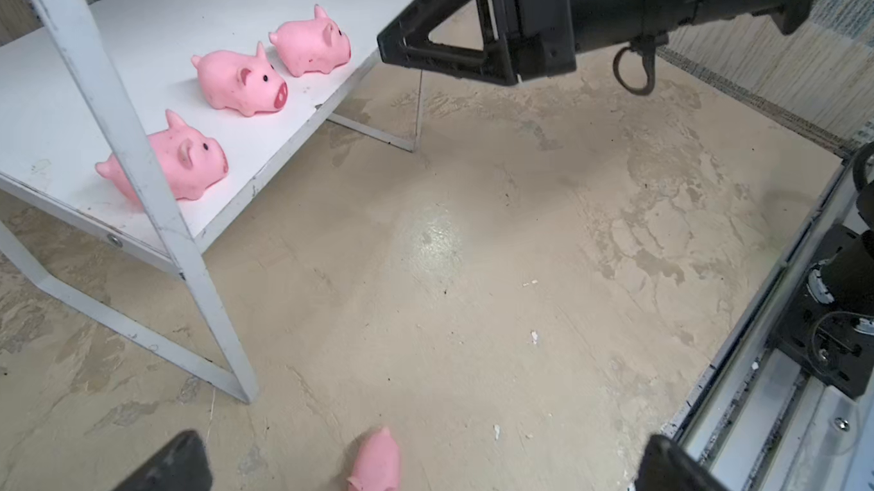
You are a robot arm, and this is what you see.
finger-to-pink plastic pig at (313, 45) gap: 23.6 centimetres
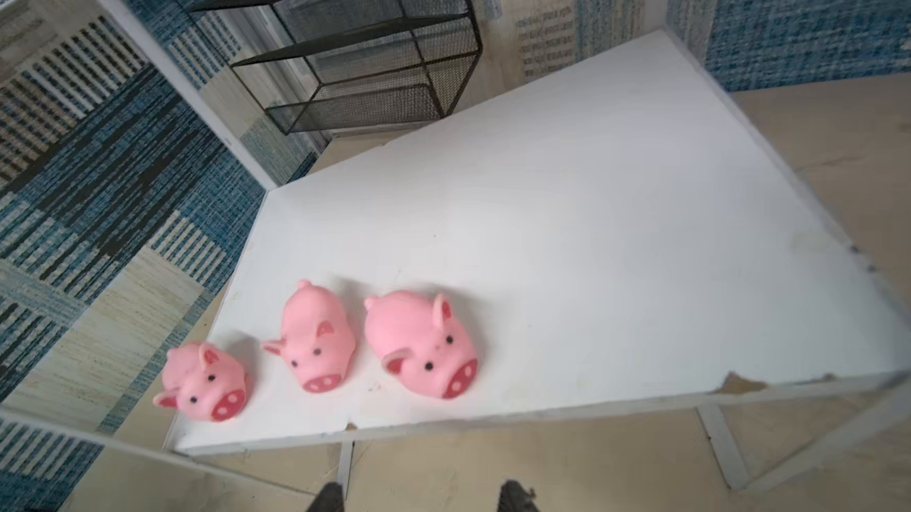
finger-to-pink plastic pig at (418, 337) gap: 4.9 centimetres
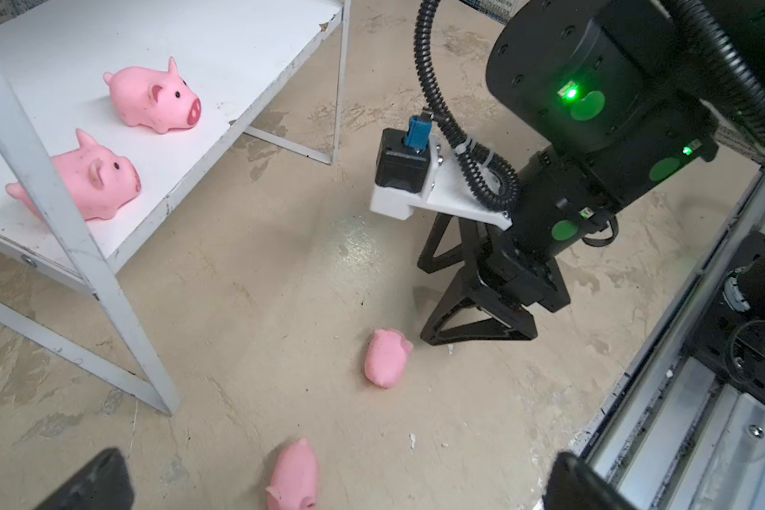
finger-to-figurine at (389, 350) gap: 23.9 centimetres
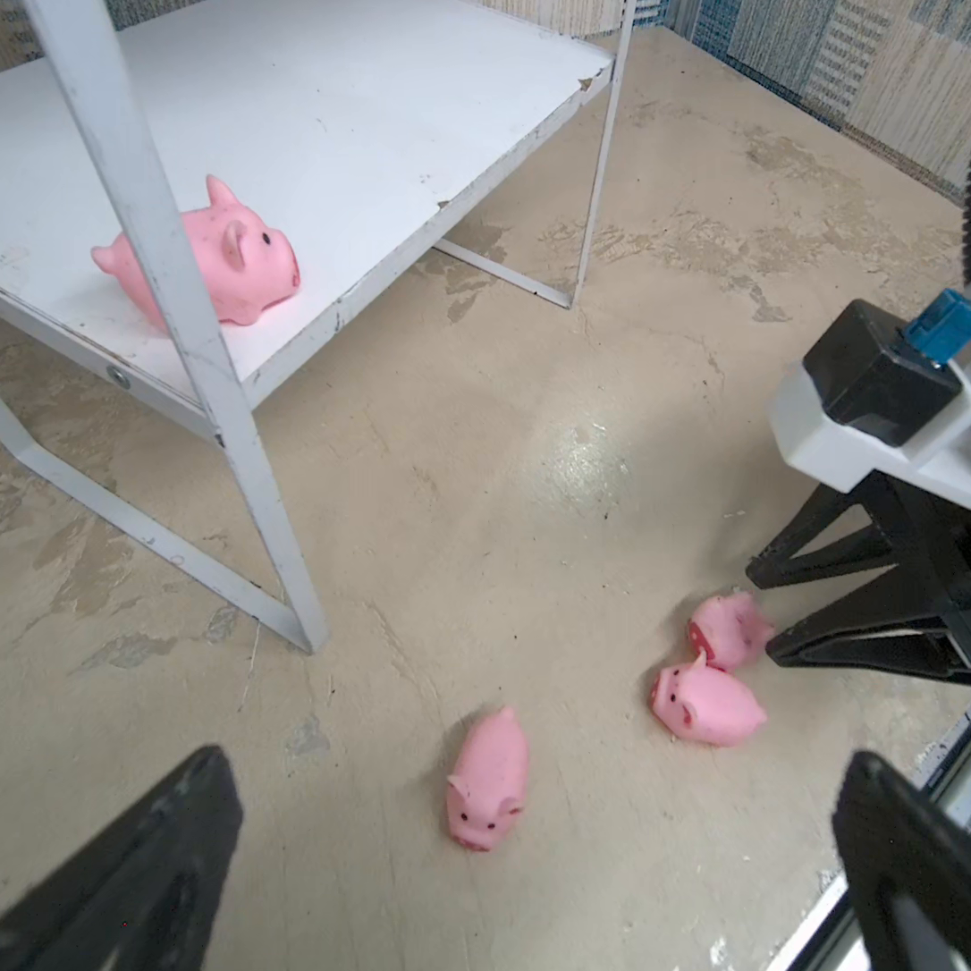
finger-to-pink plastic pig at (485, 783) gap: 16.8 centimetres
